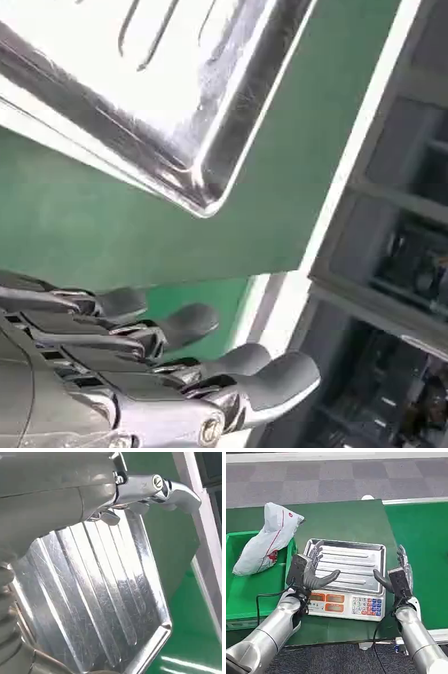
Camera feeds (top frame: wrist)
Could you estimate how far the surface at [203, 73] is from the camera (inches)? about 9.6 in
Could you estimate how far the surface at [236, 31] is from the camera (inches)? about 9.9 in
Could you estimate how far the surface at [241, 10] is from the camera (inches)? about 9.8 in
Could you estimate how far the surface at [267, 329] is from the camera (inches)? about 111.5 in
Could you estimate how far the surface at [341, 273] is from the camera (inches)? about 121.4 in
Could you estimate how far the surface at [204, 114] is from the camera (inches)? about 9.9 in
